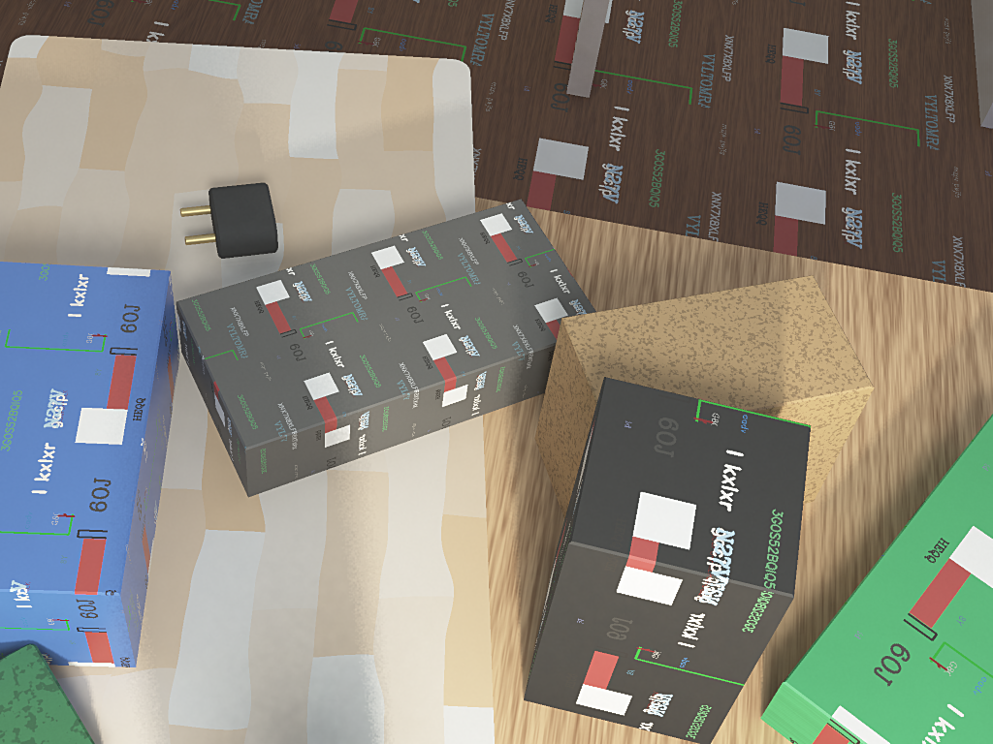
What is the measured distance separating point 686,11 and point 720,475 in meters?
1.718

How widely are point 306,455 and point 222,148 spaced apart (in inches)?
8.31

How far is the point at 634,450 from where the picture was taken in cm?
51.7

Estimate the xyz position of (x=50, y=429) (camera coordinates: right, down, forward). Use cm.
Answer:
(-17.7, 2.3, 57.4)

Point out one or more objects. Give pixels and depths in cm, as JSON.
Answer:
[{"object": "plug", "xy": [238, 221], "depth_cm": 70.6}]

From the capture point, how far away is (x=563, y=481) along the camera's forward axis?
0.640 meters

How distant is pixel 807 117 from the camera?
2.013 m

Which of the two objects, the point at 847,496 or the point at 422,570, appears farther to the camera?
the point at 847,496

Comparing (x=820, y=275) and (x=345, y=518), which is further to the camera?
(x=820, y=275)

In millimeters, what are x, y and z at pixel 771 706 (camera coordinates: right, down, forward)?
(112, 136, 589)

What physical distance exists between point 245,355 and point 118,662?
142 mm

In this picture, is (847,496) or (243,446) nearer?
(243,446)

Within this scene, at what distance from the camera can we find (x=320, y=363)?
0.637 m

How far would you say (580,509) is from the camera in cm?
50.0

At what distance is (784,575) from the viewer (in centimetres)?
49.3

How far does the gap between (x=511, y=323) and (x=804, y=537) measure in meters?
0.165

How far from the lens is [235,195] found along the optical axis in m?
0.716

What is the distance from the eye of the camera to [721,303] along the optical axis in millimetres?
615
